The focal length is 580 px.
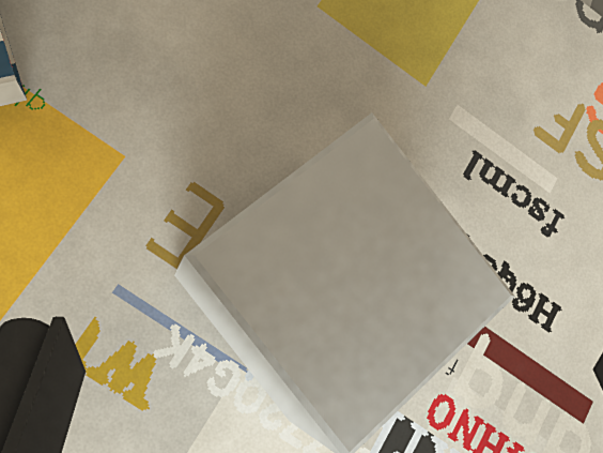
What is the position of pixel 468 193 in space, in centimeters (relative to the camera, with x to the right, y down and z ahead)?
(5.2, -1.0, 18.3)

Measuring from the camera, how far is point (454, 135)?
186mm

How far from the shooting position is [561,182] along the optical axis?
0.19m

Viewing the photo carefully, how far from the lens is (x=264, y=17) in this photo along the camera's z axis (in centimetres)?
17.6

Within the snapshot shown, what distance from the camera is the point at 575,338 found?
185 millimetres

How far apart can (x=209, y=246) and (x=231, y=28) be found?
0.09 m

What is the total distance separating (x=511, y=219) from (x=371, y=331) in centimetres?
9.1

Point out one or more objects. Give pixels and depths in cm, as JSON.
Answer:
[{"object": "block", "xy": [344, 287], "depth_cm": 11.6}]

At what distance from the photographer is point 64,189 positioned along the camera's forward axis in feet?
0.50

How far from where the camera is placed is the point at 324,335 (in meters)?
0.11

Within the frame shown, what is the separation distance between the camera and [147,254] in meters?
0.16

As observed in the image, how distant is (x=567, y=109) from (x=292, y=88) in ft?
0.31

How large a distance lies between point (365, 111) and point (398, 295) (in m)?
0.08

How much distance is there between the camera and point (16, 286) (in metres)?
0.15

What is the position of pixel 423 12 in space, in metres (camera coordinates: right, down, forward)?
(0.040, -0.070, 0.190)
